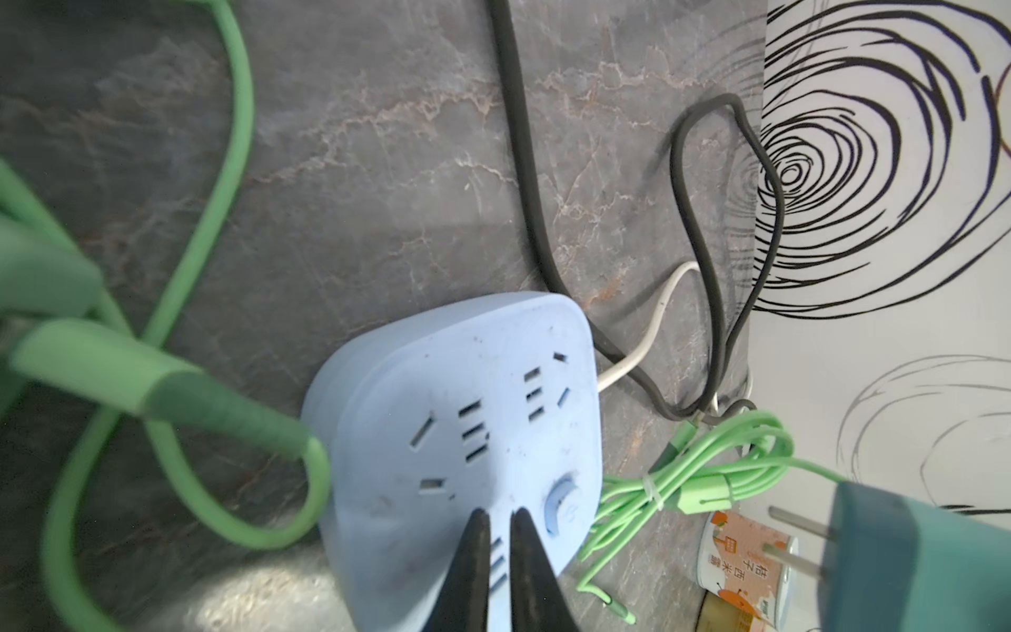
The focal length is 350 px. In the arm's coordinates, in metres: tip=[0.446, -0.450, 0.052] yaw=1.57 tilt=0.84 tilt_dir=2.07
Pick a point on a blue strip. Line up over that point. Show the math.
Blue strip: pixel (465, 427)
Spot straight below the gripper: (485, 508)
Error right in the image ≈ -0.006 m
Error up in the image ≈ 0.024 m
Image right, in the arm's axes = (cos(yaw), sin(yaw)) = (cos(1.57), sin(1.57)) = (0.001, 1.000)
Image up, in the arm's axes = (-sin(yaw), cos(yaw)) = (-1.000, 0.001)
Move = error right * image right + error up * image up = -0.006 * (0.001, 1.000) + 0.024 * (-1.000, 0.001) = (-0.024, -0.006) m
Target = tip + move = (0.446, -0.450) + (-0.024, -0.006) = (0.422, -0.456) m
Length of the move = sqrt((-0.024)^2 + (-0.006)^2) = 0.025 m
Already lined up (within 0.02 m)? 0.025 >= 0.02, so no
